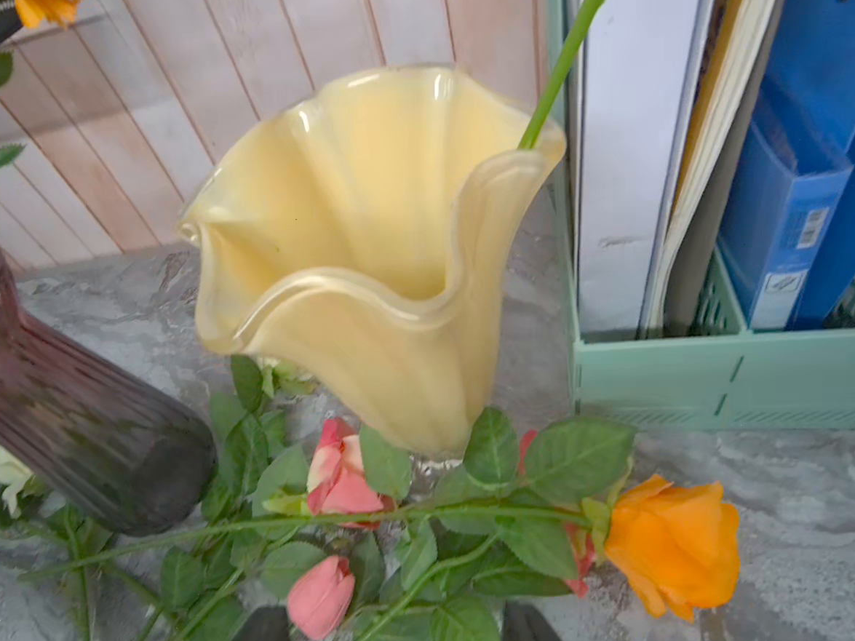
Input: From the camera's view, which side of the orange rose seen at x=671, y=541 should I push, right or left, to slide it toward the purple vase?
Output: right
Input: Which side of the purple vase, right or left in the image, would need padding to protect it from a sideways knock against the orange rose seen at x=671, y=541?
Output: right
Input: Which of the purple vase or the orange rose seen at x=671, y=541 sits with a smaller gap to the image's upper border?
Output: the purple vase
